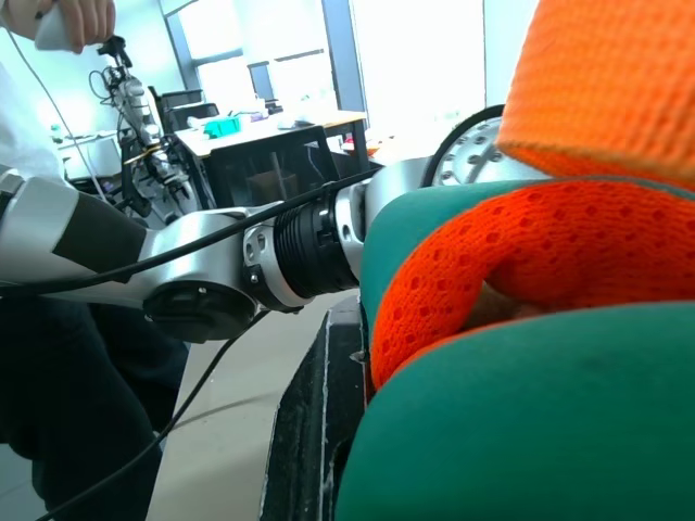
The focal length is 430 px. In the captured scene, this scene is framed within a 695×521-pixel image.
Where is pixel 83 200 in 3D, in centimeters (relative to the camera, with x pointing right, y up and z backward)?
(-15.6, 3.6, -25.7)

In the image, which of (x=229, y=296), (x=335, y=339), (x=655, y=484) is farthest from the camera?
(x=229, y=296)

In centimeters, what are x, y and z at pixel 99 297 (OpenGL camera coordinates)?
(-15.1, -2.3, -26.6)

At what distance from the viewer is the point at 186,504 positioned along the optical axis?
12.09 inches

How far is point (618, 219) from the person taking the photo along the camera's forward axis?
58mm

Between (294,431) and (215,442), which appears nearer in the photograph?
(294,431)

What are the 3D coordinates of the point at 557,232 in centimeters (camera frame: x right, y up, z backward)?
(2.9, 0.4, -5.8)

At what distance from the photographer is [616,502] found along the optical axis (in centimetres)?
4.5

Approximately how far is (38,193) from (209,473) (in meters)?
0.23

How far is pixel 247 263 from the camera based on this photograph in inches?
10.62

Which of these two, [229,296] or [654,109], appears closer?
[654,109]

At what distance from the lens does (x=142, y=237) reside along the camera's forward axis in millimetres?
282

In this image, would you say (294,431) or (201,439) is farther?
(201,439)

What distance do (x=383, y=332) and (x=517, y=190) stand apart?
0.03 metres

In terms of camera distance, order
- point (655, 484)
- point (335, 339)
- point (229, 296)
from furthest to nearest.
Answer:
1. point (229, 296)
2. point (335, 339)
3. point (655, 484)

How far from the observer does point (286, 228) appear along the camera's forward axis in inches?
10.17

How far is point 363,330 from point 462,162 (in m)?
0.16

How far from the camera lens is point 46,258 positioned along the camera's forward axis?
240mm

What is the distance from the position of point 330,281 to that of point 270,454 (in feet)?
0.65

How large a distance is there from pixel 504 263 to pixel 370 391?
27mm

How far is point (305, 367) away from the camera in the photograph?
6.9 cm

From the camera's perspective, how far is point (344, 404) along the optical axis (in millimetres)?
62
